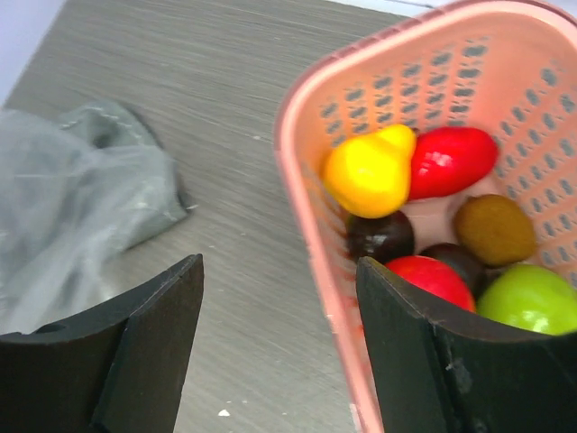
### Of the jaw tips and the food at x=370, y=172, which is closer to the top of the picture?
The food at x=370, y=172.

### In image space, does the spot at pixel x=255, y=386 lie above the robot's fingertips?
No.

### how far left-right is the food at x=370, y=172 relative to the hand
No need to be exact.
0.07 m to the right.

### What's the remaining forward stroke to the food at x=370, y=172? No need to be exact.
Roughly 0.12 m.

